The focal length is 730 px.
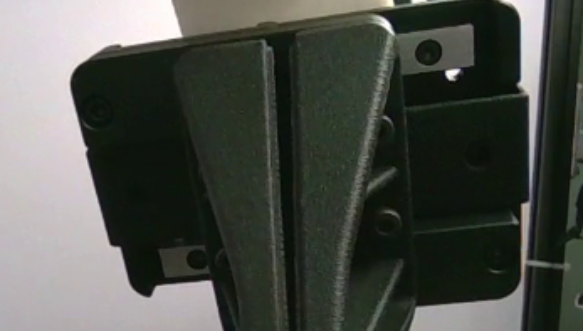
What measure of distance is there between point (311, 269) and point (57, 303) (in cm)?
70.0

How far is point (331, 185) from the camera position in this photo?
0.126m

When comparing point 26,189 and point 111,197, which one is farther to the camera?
point 26,189

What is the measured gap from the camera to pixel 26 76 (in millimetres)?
784

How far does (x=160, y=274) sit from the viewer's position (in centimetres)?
18.3

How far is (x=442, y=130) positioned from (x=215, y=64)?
58 millimetres

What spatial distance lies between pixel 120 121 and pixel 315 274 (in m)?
0.072

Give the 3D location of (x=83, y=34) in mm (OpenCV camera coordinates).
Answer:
(-224, -139, 791)

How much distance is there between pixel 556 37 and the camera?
2.627 ft

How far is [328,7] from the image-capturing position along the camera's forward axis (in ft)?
0.515

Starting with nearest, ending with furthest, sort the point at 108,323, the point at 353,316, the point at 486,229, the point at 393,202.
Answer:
the point at 353,316, the point at 393,202, the point at 486,229, the point at 108,323

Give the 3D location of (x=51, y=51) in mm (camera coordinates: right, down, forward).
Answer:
(-259, -122, 788)

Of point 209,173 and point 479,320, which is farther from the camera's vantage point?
point 479,320

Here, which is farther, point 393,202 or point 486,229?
point 486,229

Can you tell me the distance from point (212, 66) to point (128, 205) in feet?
0.167

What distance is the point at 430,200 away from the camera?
0.175 m

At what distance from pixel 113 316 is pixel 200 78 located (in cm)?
66.6

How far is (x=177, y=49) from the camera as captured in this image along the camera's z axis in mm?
160

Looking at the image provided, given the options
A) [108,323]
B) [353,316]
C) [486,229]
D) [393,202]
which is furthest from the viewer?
[108,323]

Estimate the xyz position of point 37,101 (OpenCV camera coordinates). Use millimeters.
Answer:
(-273, -68, 781)

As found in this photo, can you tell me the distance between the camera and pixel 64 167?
775 mm

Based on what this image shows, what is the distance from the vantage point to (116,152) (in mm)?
172
